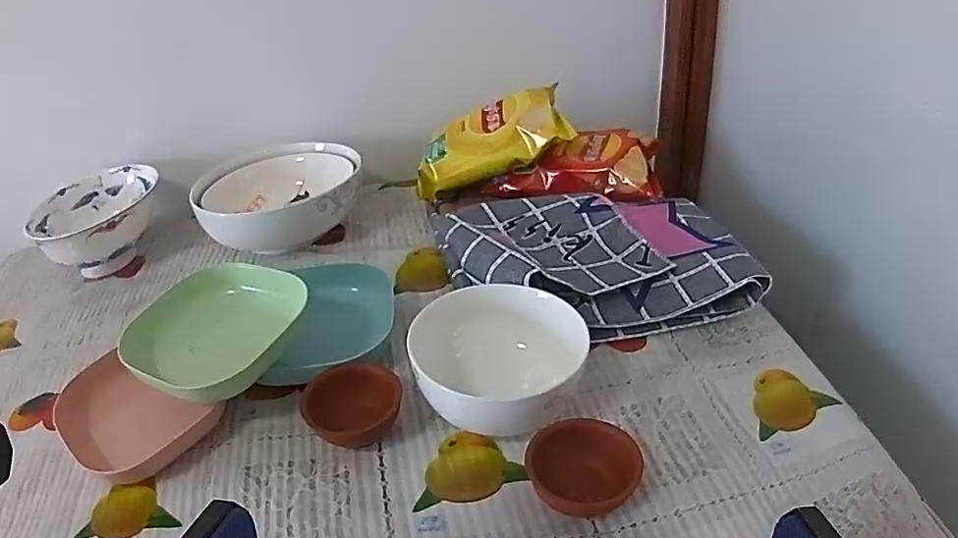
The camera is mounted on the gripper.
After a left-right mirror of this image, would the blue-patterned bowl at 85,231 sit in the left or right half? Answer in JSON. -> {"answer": "right"}
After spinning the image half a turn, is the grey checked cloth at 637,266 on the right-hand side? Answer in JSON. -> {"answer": "no"}
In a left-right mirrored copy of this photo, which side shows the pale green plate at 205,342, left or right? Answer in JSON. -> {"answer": "right"}
